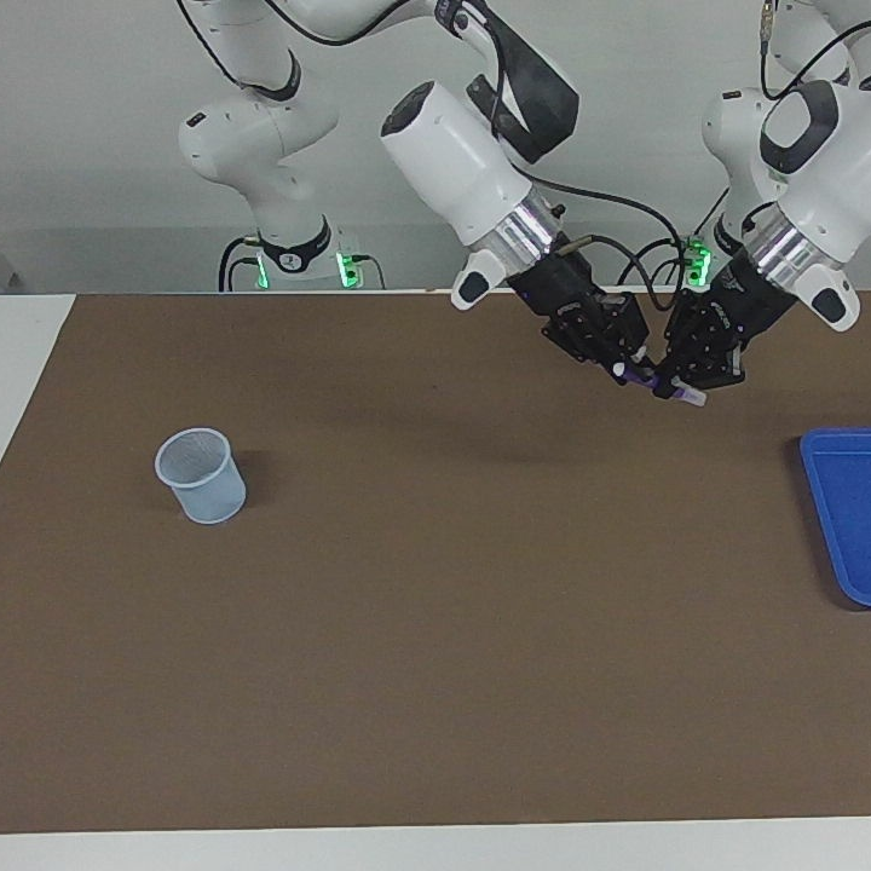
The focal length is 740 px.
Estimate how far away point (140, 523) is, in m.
0.978
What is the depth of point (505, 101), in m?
0.705
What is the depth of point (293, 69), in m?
1.064
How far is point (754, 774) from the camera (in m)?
0.813
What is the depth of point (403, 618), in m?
0.916
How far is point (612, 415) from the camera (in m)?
1.099
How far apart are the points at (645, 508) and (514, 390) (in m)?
0.271
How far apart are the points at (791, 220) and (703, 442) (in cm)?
45.7
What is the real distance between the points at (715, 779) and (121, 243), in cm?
187.3
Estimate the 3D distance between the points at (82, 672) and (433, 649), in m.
0.407
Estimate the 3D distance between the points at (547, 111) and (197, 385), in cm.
69.4
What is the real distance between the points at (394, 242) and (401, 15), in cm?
120.5
